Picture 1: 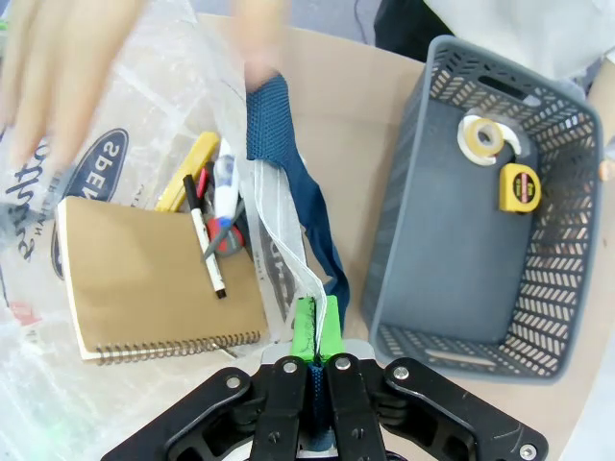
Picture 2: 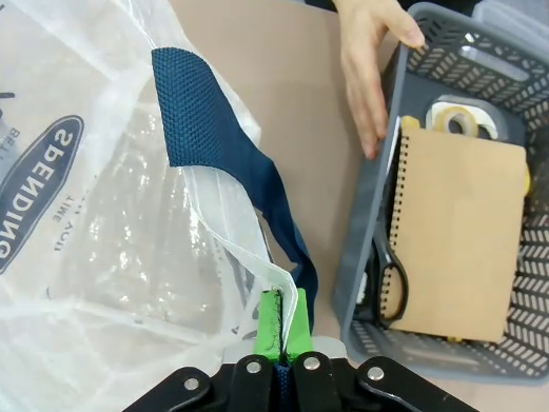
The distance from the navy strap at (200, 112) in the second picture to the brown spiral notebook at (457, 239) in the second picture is 0.32 meters.
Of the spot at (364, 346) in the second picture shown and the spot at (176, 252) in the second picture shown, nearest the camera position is the spot at (364, 346) in the second picture shown.
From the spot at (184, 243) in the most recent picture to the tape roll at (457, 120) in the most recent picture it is 0.31 meters.
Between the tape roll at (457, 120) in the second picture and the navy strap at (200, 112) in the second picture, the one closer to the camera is the navy strap.
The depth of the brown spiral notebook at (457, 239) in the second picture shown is 0.35 meters.
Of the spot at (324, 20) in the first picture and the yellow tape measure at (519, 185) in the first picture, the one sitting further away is the spot at (324, 20) in the first picture.
